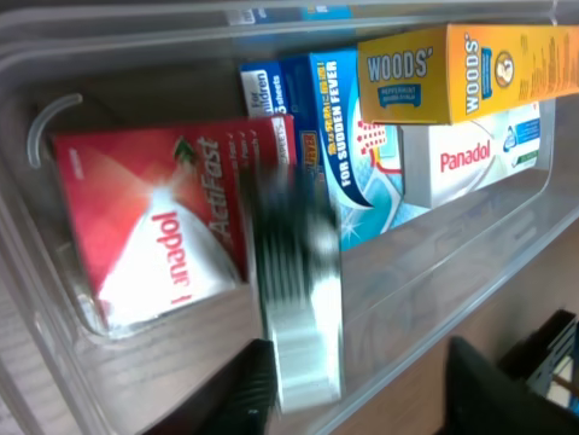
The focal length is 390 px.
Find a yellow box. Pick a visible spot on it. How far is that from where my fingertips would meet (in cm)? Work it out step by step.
Where the fingertips would meet: pixel (345, 357), depth ≈ 9.5 cm
Yellow box: pixel (455, 73), depth ≈ 16.4 cm
Ahead = object depth - fingertip depth = 16.4 - 9.5 = 6.9 cm
Right of the fingertips ≈ 4.5 cm
Down from the fingertips ≈ -9.5 cm
Straight-line distance = √(ahead² + right² + down²) = √(6.9² + 4.5² + (-9.5)²) = 12.6 cm
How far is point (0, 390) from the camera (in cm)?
14.9
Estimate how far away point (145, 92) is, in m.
0.163
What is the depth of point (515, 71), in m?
0.190
